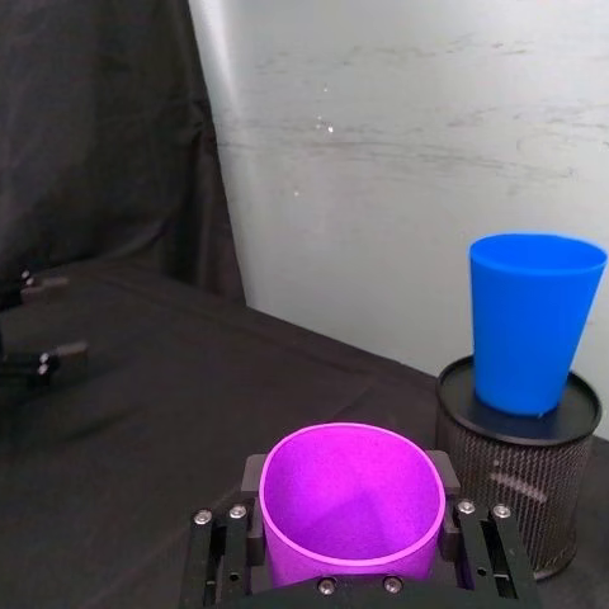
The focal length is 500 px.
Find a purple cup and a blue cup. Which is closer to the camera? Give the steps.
Purple cup: at (352, 495), depth ≈ 16.7 cm
Blue cup: at (534, 282), depth ≈ 21.8 cm
Compare the depths: 16.7 < 21.8
Closer to the camera: purple cup
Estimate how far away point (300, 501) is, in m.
0.16
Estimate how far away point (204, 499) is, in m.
0.34
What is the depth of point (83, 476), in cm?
36.5
